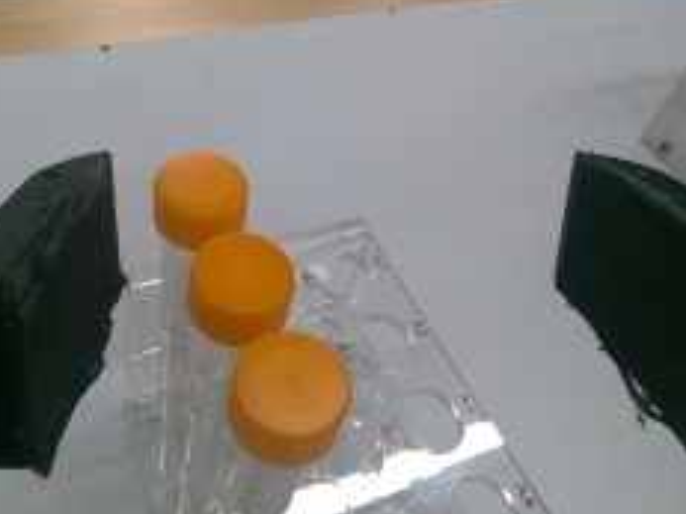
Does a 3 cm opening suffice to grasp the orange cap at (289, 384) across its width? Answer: Yes
